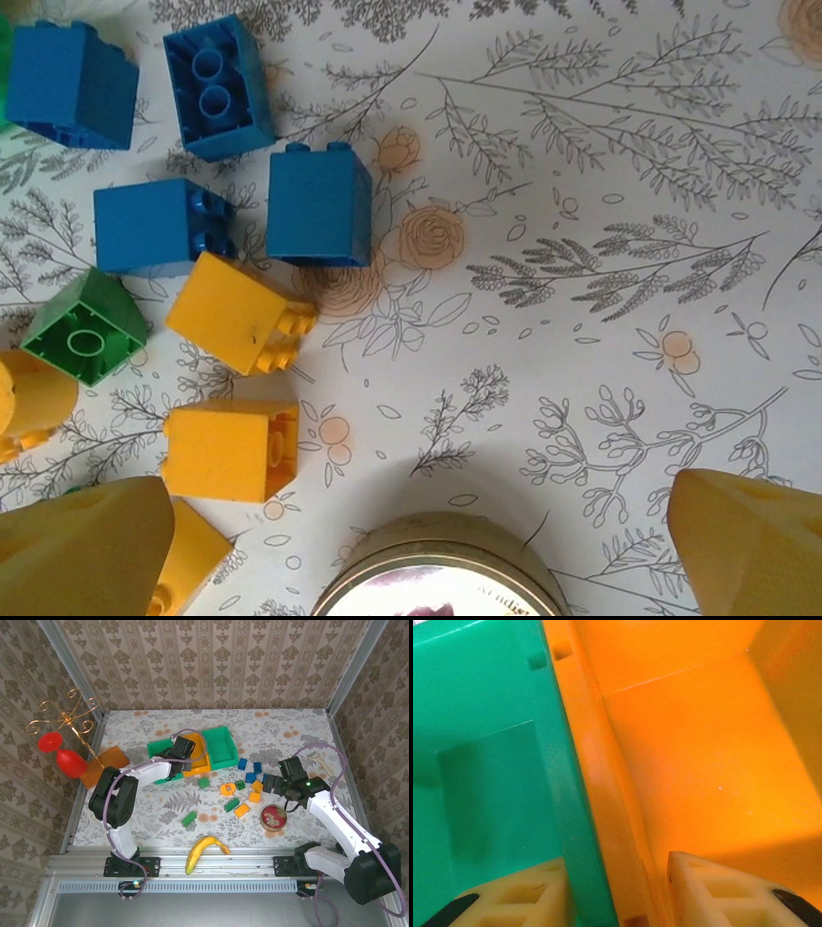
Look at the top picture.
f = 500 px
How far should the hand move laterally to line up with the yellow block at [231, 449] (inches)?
About 2.6 inches to the left.
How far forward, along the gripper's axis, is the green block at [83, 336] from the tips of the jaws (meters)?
Still 0.112 meters.
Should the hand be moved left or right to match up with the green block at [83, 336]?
For the green block at [83, 336], it's left.
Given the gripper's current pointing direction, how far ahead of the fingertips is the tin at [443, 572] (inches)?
Roughly 1.5 inches.
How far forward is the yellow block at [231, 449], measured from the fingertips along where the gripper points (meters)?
That'd be 0.072 meters.
